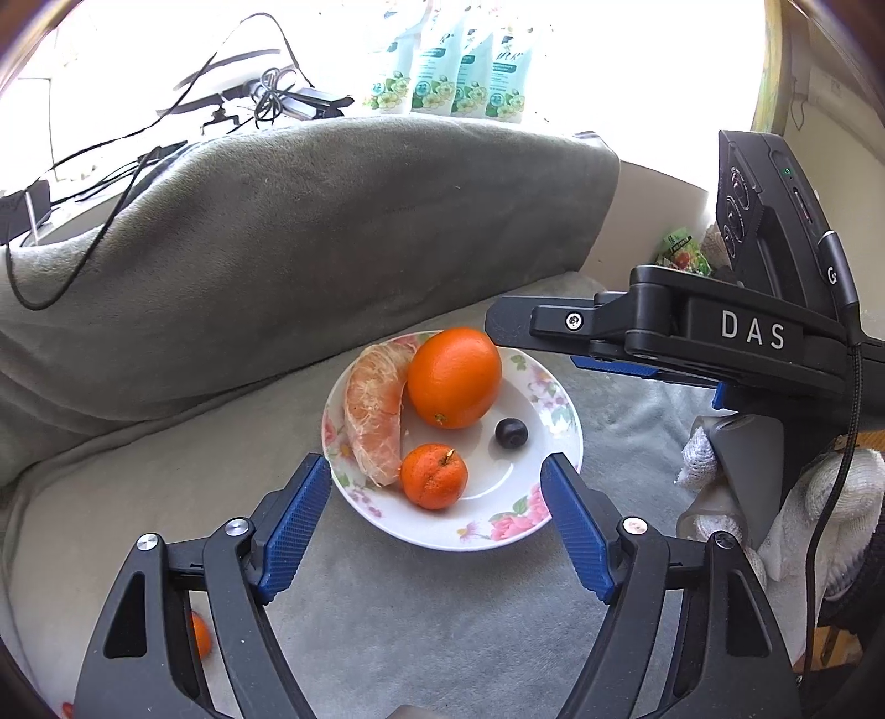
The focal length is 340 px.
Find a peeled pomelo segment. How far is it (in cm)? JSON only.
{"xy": [373, 395], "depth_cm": 20.9}
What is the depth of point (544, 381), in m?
0.261
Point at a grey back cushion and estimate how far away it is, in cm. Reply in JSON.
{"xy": [275, 250], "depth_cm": 19.1}
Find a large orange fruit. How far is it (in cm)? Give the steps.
Location: (453, 383)
Opposite edges: (442, 427), (465, 328)
Size in the image = √((465 − 442)² + (427 − 328)²) = 102 px
True size ≈ 7.0 cm
Depth = focal length × true size / size in the image = 340 × 7.0 / 102 = 23.3 cm
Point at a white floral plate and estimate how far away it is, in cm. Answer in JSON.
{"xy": [499, 508], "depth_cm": 19.8}
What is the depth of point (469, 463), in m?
0.231
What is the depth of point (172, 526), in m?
0.167
